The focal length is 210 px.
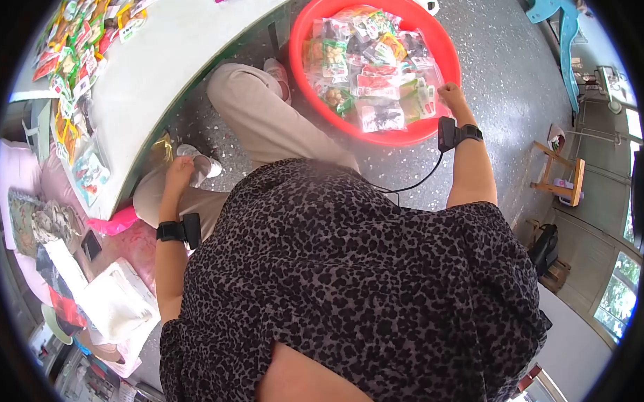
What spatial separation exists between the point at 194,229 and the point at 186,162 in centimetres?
15.6

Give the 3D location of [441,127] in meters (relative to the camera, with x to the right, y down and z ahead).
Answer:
(0.237, -0.145, 0.357)

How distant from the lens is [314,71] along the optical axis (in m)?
0.596

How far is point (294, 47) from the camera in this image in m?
0.518

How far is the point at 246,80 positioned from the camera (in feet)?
1.071

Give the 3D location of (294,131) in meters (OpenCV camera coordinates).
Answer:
(-0.050, -0.127, 0.376)

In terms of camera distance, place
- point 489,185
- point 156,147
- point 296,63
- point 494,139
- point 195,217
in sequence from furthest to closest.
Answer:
point 494,139 > point 156,147 > point 296,63 > point 195,217 > point 489,185

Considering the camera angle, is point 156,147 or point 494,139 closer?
point 156,147

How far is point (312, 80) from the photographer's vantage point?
1.939 feet

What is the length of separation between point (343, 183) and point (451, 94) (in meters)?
0.395

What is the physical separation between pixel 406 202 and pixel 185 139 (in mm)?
995

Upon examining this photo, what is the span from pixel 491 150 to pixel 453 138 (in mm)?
901

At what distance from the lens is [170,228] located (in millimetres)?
326

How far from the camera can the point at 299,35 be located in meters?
0.523

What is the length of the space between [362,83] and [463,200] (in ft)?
1.702

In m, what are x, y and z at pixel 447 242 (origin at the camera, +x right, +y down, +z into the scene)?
(0.088, 0.030, 0.130)

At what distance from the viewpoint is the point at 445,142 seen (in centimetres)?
34.7

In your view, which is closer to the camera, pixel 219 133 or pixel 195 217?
pixel 195 217

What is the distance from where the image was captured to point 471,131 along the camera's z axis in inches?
12.65

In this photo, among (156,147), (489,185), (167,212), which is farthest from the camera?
(156,147)

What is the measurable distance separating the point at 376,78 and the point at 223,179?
2.241 ft

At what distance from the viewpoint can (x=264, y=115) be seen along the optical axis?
0.353 m
